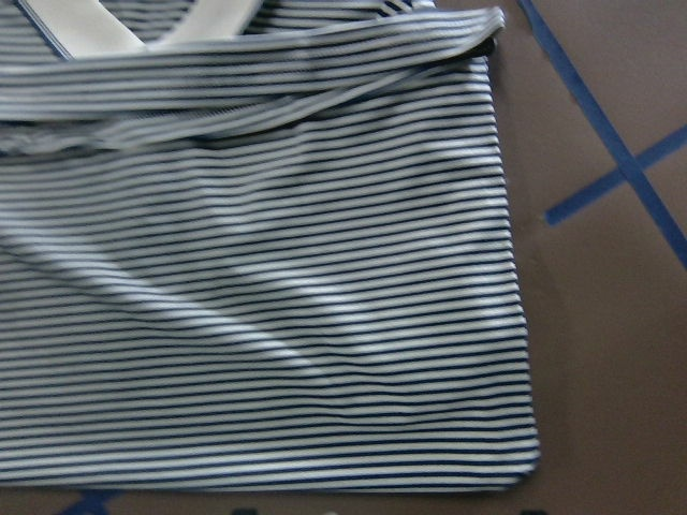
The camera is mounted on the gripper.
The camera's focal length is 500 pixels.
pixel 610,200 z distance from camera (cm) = 30
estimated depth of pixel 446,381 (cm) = 29
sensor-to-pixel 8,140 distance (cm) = 32
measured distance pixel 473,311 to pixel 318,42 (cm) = 19
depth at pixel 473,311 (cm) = 30
